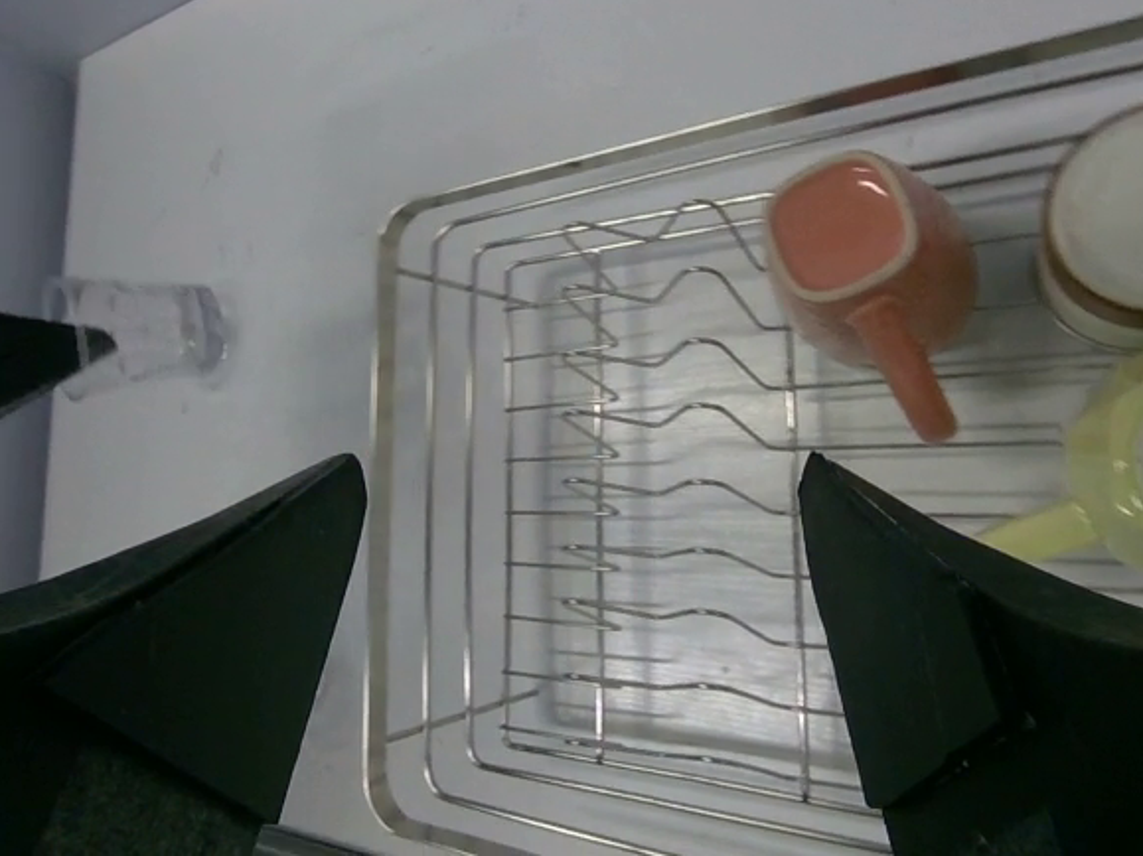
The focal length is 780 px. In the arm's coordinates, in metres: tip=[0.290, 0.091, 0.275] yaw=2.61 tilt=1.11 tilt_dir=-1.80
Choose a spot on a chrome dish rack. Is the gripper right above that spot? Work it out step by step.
Chrome dish rack: at (601, 667)
Spot straight below the gripper: (880, 489)
Error right in the image ~ -0.156 m
Error up in the image ~ -0.100 m
Image right, in the arm's axes = (cos(yaw), sin(yaw)) = (cos(2.61), sin(2.61)) = (-0.862, 0.507)
Image up, in the arm's axes = (-sin(yaw), cos(yaw)) = (-0.507, -0.862)
Move = error right * image right + error up * image up = -0.156 * (-0.862, 0.507) + (-0.100) * (-0.507, -0.862) = (0.185, 0.007) m
Goal = tip + move = (0.290, 0.091) + (0.185, 0.007) = (0.475, 0.098) m
Distance to move = sqrt(0.185**2 + 0.007**2) = 0.185 m
Lined up (within 0.02 m)? 0.185 >= 0.02, so no
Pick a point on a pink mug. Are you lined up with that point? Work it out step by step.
Pink mug: at (869, 253)
Spot straight below the gripper: (880, 489)
Error right in the image ~ 0.029 m
Error up in the image ~ 0.077 m
Image right, in the arm's axes = (cos(yaw), sin(yaw)) = (cos(2.61), sin(2.61)) = (-0.862, 0.507)
Image up, in the arm's axes = (-sin(yaw), cos(yaw)) = (-0.507, -0.862)
Move = error right * image right + error up * image up = 0.029 * (-0.862, 0.507) + 0.077 * (-0.507, -0.862) = (-0.064, -0.052) m
Goal = tip + move = (0.290, 0.091) + (-0.064, -0.052) = (0.226, 0.039) m
Distance to move = sqrt((-0.064)**2 + (-0.052)**2) = 0.082 m
Lined up (within 0.02 m)? 0.082 >= 0.02, so no
